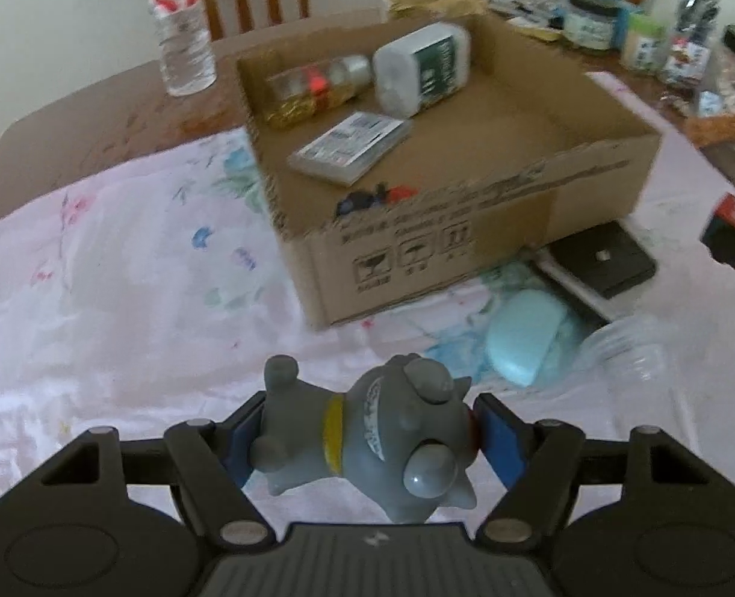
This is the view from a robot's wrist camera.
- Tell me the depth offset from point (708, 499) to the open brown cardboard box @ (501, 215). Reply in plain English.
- About 7.1 inches further away.
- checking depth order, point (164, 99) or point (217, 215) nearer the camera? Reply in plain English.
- Pretty sure it's point (217, 215).
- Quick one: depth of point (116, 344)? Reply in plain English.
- That's 9.9 inches.
